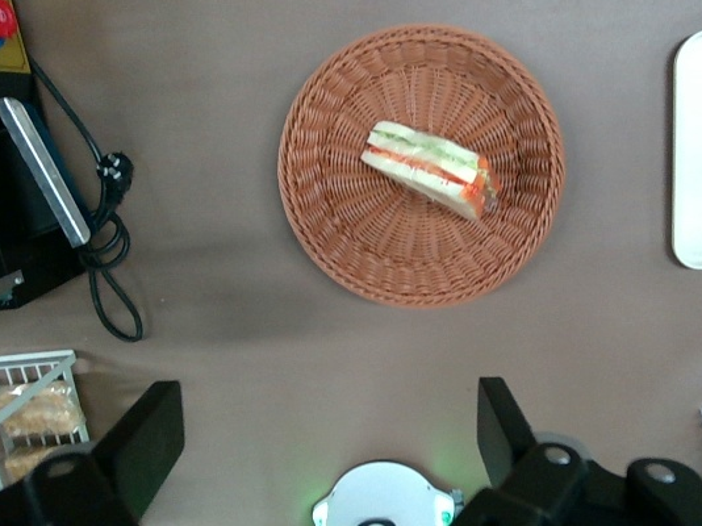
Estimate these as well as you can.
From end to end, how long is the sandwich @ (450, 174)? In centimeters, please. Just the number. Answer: 14.9
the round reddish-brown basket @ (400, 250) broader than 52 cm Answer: No.
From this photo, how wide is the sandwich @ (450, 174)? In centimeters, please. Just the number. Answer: 5.4
